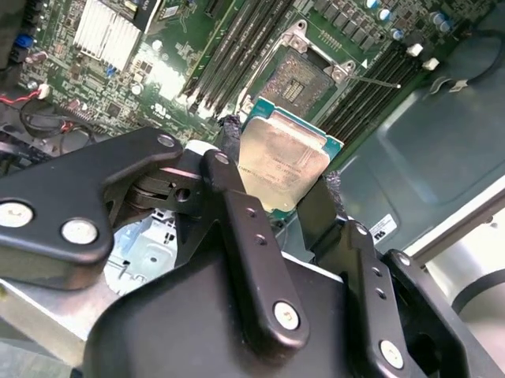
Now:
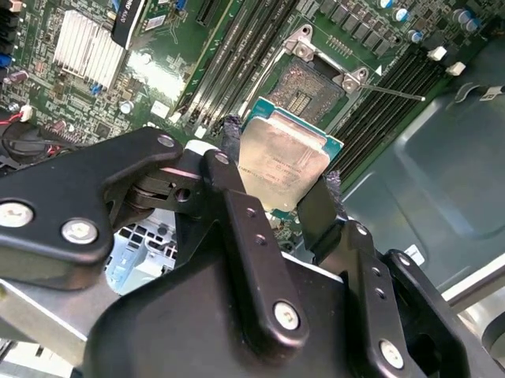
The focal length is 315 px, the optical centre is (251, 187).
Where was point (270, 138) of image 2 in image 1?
moved
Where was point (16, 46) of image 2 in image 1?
[38, 29]
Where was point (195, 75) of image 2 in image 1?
[201, 61]
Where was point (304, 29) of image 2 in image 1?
[300, 24]
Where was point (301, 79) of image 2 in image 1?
[295, 69]
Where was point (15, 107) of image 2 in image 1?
[33, 85]
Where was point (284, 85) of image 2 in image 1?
[280, 73]
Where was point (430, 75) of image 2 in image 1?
[409, 69]
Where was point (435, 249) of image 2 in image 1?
[406, 216]
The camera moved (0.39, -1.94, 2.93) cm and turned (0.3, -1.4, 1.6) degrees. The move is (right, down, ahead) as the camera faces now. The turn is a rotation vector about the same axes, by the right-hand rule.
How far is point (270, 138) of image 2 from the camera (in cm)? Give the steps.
In image 1: it moved, so can't triangulate
Estimated depth ≈ 13.7 cm
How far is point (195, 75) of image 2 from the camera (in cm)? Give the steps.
In image 1: (201, 61)
Lens distortion: small
Without the rotation = (201, 61) rotated by (-0.3, 1.4, -1.6) degrees = (206, 65)
Shift in x = 206 − 195 = 11 px
Pixels from centre = 206 − 251 = -45 px
Depth = (focal length × move right − pixels from centre × move ahead) / shift = (315 × 0.39 − (-45) × 2.93) / 11 = (122.85 − (-131.85)) / 11 = 254.7 / 11 = 23.2 cm
